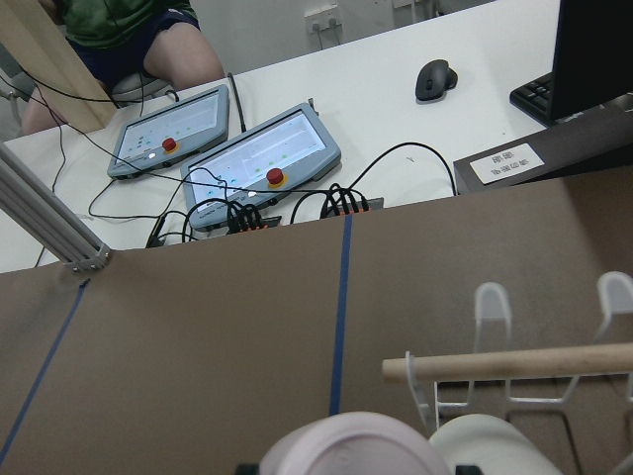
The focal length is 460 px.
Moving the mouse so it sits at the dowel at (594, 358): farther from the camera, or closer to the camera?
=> closer
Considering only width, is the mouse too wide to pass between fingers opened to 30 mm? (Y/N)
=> Y
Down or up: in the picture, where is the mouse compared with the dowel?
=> up
